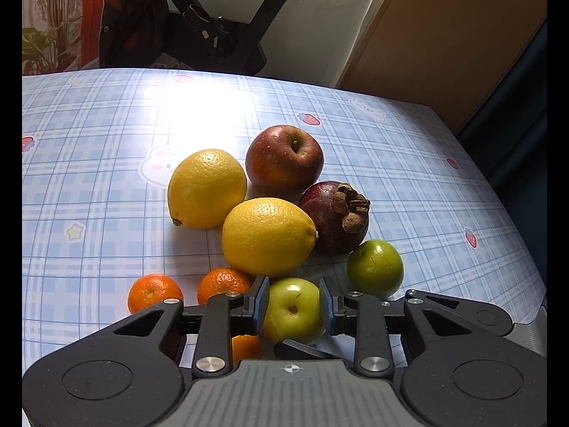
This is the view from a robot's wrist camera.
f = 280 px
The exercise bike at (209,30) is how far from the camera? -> Roughly 24.5 inches.
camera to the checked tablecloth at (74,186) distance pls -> Somewhere near 7.8 inches.
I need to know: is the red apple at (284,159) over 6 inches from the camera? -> yes
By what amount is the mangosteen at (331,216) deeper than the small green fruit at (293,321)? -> I'd say 1.7 inches.
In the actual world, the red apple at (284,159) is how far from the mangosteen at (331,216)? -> ~2.3 inches
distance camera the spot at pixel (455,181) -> Somewhere near 15.3 inches.
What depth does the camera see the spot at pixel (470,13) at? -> Depth: 13.9 inches.
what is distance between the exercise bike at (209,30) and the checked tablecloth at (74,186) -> About 25.0 inches.
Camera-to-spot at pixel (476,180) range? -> Roughly 16.8 inches.
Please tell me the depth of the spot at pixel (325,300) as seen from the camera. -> The camera is 4.8 inches from the spot at pixel (325,300).
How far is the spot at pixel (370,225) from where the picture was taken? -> The camera is 10.9 inches from the spot at pixel (370,225).
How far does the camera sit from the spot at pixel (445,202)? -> 13.6 inches or so.
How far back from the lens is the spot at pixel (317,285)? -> About 8.7 inches.
